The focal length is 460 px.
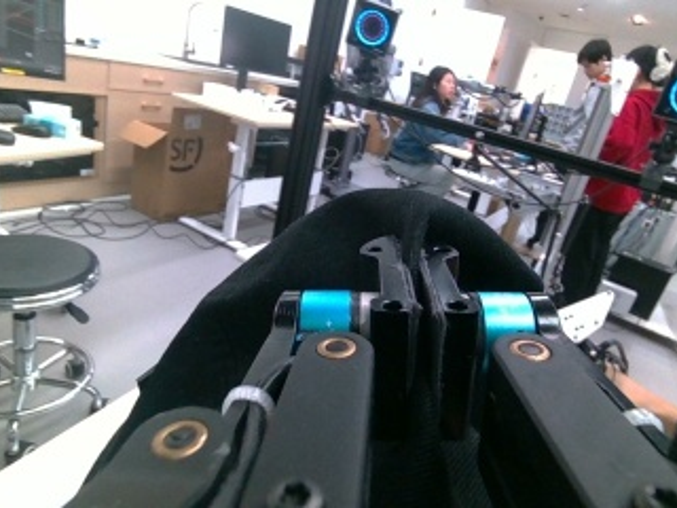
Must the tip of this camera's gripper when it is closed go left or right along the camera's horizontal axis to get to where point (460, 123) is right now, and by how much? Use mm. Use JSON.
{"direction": "right", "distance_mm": 335}

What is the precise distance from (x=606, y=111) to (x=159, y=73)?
2464mm

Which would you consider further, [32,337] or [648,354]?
[648,354]

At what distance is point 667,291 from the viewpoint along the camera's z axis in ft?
11.232

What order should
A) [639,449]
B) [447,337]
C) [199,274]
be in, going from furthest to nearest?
[199,274]
[447,337]
[639,449]

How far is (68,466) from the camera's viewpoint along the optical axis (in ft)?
1.620

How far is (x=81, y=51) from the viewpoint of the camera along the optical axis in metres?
2.449

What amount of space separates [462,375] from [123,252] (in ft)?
8.031

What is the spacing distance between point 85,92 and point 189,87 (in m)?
0.665

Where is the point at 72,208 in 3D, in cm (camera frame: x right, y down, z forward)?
(-148.4, -25.5, 263.2)

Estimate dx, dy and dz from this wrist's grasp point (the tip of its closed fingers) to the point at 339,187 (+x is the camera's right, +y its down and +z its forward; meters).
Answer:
(0.000, -0.584, 3.872)

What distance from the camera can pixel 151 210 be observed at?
9.058 feet

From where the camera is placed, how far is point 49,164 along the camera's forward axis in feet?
8.267

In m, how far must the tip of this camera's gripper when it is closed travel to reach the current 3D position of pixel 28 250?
1.306

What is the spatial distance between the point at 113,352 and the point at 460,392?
175.8 centimetres

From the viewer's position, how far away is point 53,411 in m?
1.304

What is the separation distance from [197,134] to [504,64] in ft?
11.223

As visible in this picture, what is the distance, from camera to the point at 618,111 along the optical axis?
69.10 inches

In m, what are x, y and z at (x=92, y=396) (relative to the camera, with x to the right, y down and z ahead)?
(-0.711, 0.413, 1.355)

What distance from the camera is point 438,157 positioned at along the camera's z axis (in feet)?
10.987

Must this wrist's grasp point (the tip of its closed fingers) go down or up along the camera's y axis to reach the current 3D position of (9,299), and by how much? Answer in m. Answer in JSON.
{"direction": "down", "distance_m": 0.091}

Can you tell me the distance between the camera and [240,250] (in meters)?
2.533

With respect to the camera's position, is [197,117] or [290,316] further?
[197,117]

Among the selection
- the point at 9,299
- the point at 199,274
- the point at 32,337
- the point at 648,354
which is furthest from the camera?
the point at 648,354

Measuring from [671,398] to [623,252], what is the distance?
3.371ft

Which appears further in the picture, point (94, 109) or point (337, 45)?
point (94, 109)

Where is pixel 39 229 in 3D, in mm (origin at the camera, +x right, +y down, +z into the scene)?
(-1465, -119, 2308)
